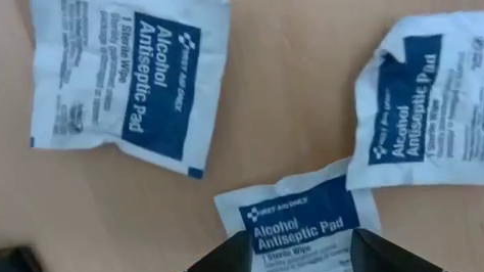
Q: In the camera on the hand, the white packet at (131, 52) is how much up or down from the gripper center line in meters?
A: Approximately 0.058m up.
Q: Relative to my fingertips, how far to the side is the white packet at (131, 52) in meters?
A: About 0.045m to the left.
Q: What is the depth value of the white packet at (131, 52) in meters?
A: Roughly 0.082m.
